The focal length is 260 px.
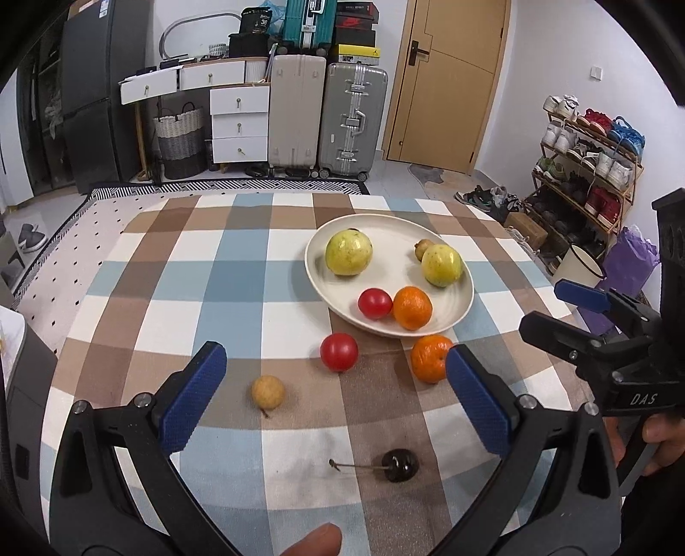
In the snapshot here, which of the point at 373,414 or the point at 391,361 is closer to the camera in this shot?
the point at 373,414

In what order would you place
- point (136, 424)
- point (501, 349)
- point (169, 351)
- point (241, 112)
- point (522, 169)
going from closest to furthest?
point (136, 424)
point (169, 351)
point (501, 349)
point (241, 112)
point (522, 169)

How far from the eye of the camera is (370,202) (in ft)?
1.458

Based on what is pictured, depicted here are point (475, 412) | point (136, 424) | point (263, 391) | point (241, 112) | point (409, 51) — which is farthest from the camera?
point (409, 51)

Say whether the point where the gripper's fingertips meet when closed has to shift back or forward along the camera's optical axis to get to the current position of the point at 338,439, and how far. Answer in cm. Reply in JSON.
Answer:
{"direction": "forward", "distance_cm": 3.7}

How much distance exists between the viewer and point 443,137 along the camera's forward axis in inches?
75.69

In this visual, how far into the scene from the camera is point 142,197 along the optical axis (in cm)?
123.6

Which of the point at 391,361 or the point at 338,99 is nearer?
the point at 391,361

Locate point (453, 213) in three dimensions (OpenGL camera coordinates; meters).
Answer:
(0.227, 0.103, -0.461)

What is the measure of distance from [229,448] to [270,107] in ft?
4.994

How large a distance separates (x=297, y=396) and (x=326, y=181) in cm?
150.2

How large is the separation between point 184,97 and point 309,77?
103.4 centimetres

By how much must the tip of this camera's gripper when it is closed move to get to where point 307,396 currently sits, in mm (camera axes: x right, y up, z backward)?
(-22, -68, -61)

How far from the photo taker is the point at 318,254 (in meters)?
0.302

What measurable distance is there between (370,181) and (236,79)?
1053 mm

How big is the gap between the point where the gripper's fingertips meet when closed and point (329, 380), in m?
0.094

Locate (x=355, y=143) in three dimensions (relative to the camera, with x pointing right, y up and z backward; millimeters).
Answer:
(122, 730, -1421)

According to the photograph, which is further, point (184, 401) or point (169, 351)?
point (169, 351)

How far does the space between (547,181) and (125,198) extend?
2.576 m

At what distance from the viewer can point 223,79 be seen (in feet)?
3.509

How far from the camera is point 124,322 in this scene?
20.6 cm

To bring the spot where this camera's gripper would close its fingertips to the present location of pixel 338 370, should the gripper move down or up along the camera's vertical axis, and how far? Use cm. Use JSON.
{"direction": "down", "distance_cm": 4.7}

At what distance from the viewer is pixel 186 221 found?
0.344m

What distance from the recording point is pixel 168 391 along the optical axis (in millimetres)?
68

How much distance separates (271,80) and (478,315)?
1.458 meters

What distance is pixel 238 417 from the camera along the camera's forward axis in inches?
6.63

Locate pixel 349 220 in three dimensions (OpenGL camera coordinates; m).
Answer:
(0.019, 0.062, -0.346)
